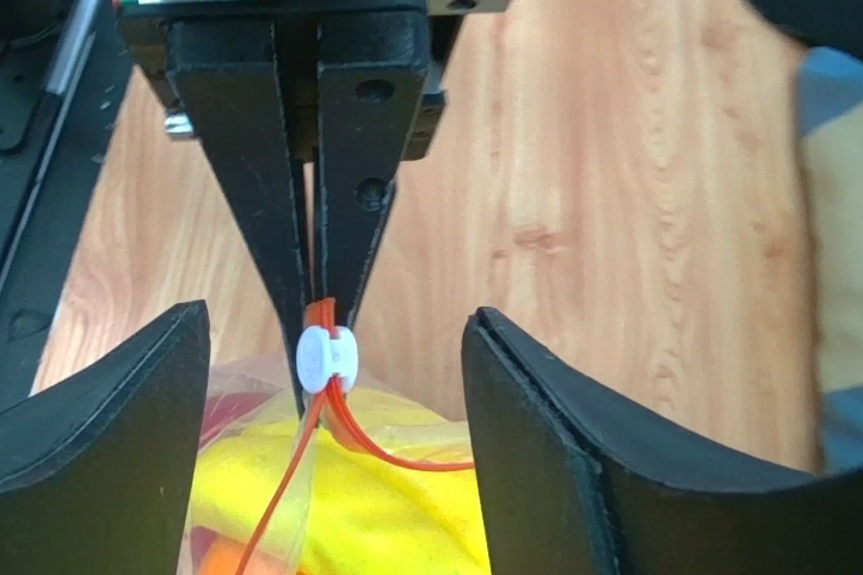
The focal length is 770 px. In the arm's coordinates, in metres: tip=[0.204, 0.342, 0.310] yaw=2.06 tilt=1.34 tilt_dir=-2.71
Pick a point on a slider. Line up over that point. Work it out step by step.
Slider: pixel (325, 358)
Going straight down, the gripper lands at: (215, 507)
Error right in the image ≈ 0.007 m
Error up in the image ≈ 0.007 m
Image right, in the arm's axes = (cos(yaw), sin(yaw)) = (cos(2.06), sin(2.06)) = (-0.470, 0.883)
Image up, in the arm's axes = (-sin(yaw), cos(yaw)) = (-0.883, -0.470)
Move = error right · image right + error up · image up = 0.007 · (-0.470, 0.883) + 0.007 · (-0.883, -0.470) = (-0.009, 0.003) m
Goal = tip + move = (0.204, 0.342) + (-0.009, 0.003) = (0.195, 0.345) m
Distance to move = √((-0.009)² + 0.003²) = 0.009 m
Lined up before moving (within 0.02 m)? 0.009 < 0.02, so yes
